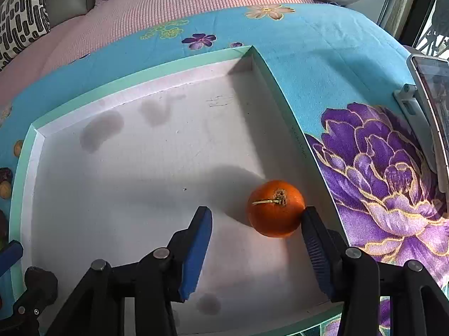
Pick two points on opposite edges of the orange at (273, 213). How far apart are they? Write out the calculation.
Physical size ~ 3.4 cm
Edges: (266, 236), (284, 181)
Size in pixels = sqrt((284 - 266)**2 + (236 - 181)**2) = 58 px
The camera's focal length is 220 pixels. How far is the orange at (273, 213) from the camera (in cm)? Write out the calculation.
Depth = focal length * physical size / size in pixels = 220 * 3.4 / 58 = 12.9 cm
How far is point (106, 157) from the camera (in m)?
0.168
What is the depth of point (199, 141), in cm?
17.5
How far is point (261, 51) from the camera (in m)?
0.236
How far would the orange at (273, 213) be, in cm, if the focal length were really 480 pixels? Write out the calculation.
Depth = focal length * physical size / size in pixels = 480 * 3.4 / 58 = 28.1 cm
